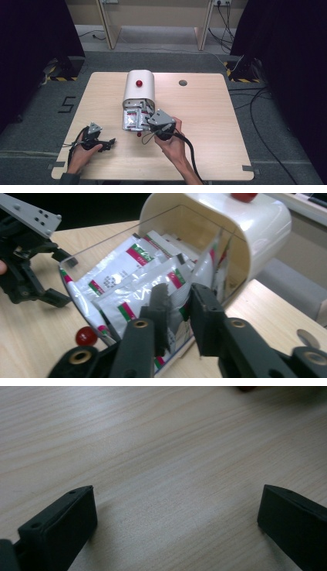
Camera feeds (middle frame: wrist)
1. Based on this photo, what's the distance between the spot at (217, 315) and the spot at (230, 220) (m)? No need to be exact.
Somewhere around 0.08 m.
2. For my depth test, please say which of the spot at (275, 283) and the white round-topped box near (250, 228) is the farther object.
It would be the spot at (275, 283).
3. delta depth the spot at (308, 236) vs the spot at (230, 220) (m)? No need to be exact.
1.05 m farther.
